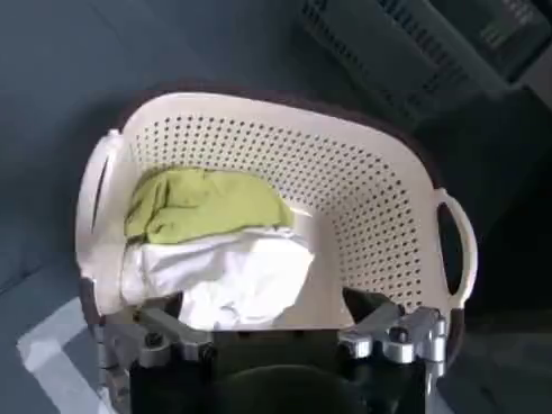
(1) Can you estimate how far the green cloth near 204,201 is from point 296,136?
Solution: Approximately 13.8 cm.
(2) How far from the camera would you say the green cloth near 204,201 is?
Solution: Approximately 45.2 cm.
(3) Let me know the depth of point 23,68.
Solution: Approximately 55.5 cm.
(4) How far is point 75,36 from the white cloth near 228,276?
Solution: Approximately 50.2 cm.
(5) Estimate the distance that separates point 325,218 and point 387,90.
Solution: Approximately 28.1 cm.
